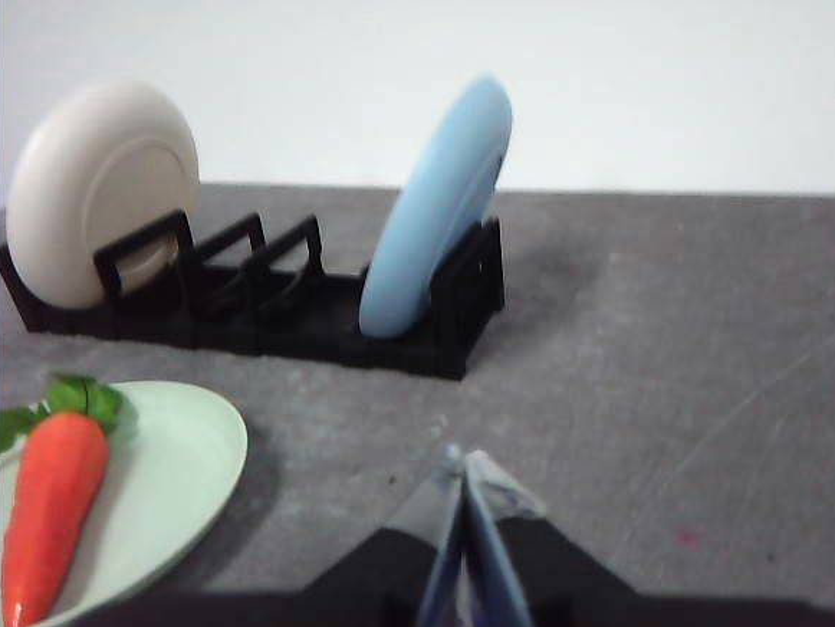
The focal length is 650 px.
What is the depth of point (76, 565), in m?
0.331
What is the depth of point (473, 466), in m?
0.122
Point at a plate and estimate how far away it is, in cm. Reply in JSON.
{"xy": [446, 194], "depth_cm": 37.8}
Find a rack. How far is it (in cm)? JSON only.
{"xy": [250, 308], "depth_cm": 48.6}
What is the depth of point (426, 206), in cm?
37.4
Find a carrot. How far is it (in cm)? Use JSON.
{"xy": [66, 452], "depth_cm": 35.9}
